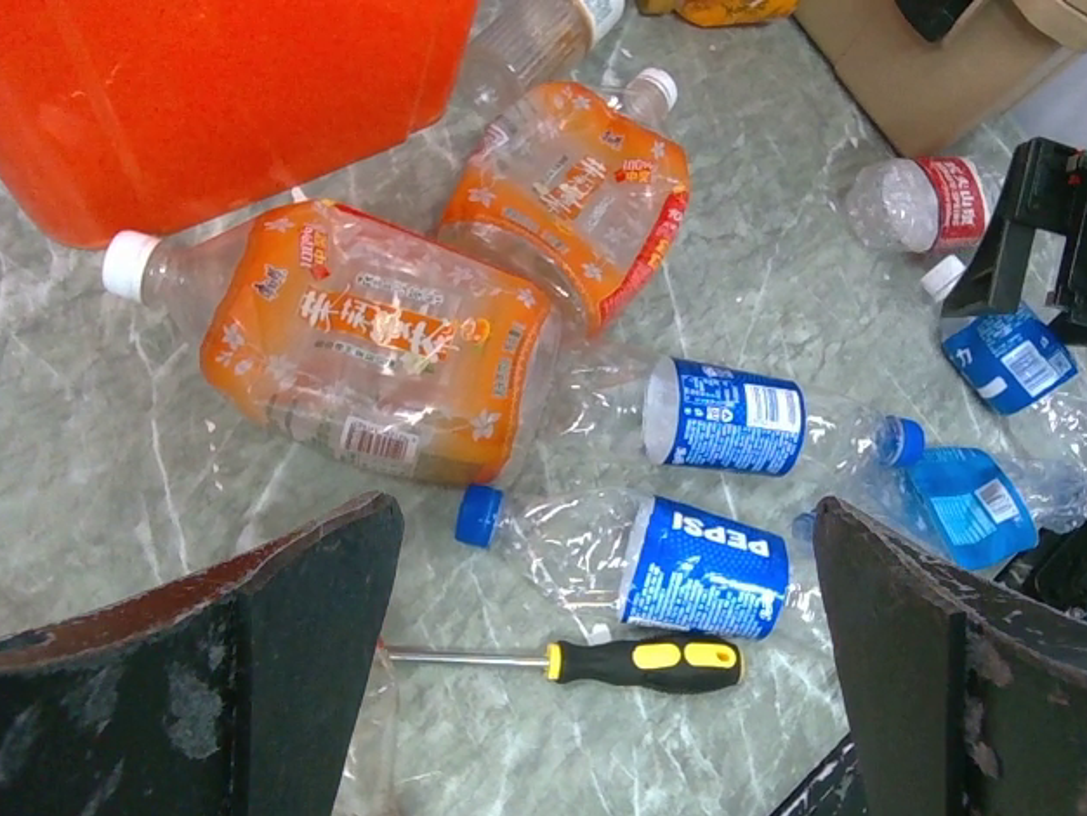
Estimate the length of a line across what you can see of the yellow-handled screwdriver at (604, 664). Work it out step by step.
Physical size ≈ 14.3 cm
Endpoints: (457, 664), (742, 664)
Size in the image = 742 - 457 = 285 px
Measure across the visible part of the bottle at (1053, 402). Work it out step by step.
Physical size ≈ 6.5 cm
Endpoints: (1012, 438), (1084, 376)
Size in the image = √((1084 - 1012)² + (438 - 376)²) = 95 px
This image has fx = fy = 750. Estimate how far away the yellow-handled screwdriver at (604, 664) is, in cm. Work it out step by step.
Depth = focal length × physical size / size in the image = 750 × 14.3 / 285 = 37.6 cm
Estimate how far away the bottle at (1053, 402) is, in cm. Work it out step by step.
Depth = focal length × physical size / size in the image = 750 × 6.5 / 95 = 51.3 cm
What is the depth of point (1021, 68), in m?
0.495
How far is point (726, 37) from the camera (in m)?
0.583
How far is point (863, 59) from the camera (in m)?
0.578
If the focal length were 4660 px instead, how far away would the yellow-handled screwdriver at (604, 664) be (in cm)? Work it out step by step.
Depth = focal length × physical size / size in the image = 4660 × 14.3 / 285 = 233.8 cm
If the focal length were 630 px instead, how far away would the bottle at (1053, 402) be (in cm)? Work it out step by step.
Depth = focal length × physical size / size in the image = 630 × 6.5 / 95 = 43.1 cm
